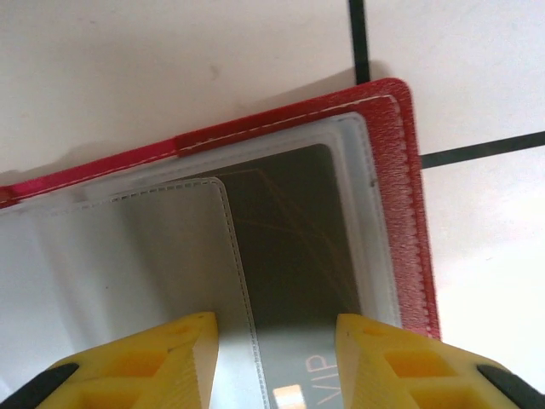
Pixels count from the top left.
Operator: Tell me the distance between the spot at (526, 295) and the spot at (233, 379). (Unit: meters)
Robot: 0.098
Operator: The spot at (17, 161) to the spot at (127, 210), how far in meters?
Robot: 0.030
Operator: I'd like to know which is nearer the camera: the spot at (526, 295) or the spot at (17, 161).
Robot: spot at (17, 161)
